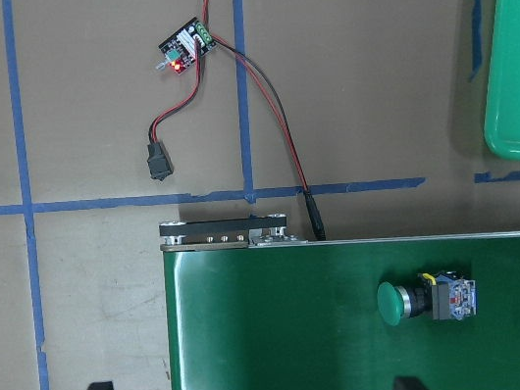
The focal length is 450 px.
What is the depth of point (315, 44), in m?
0.467
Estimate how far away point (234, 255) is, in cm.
41.5
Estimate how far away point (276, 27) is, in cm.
46.7
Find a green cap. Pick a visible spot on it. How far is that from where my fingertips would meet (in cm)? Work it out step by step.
Where the fingertips would meet: at (249, 389), depth ≈ 16.0 cm
Green cap: at (390, 298), depth ≈ 40.6 cm
Forward = object depth - fingertip depth = 40.6 - 16.0 = 24.6 cm
Right of the fingertips ≈ 14.4 cm
Down from the fingertips ≈ 0.7 cm
Total distance = √(forward² + right² + down²) = √(24.6² + 14.4² + 0.7²) = 28.5 cm
